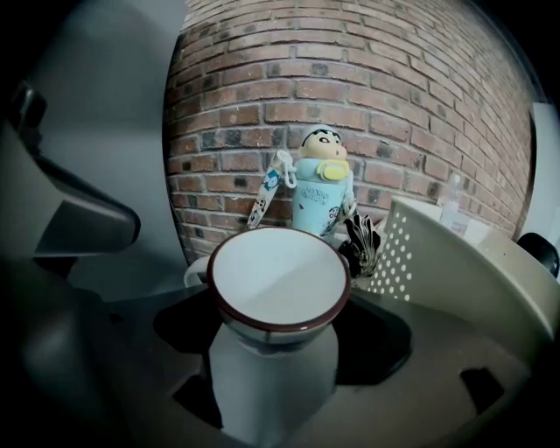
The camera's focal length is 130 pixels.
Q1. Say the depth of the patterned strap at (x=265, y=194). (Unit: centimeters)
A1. I'd estimate 20.7 cm.

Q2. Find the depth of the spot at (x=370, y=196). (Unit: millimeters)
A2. It's about 292 mm away.

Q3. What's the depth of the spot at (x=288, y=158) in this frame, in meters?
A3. Somewhere near 0.174 m.

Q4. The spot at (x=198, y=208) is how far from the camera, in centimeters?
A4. Looks like 39.2 cm.

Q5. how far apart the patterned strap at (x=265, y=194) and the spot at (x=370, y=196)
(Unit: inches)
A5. Around 10.4 in.

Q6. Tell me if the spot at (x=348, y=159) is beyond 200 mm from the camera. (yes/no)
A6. yes

